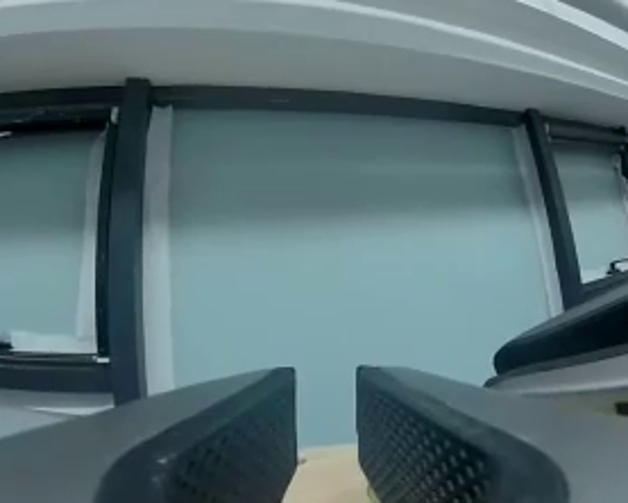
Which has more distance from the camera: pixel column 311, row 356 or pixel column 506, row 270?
pixel column 506, row 270
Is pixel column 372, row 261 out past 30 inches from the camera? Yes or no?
yes
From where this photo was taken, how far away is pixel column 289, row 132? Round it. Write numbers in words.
forty-five inches
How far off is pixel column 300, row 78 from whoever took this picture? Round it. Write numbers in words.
forty-one inches
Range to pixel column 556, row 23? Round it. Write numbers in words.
forty inches
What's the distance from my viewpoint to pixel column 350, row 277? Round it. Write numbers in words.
forty-five inches
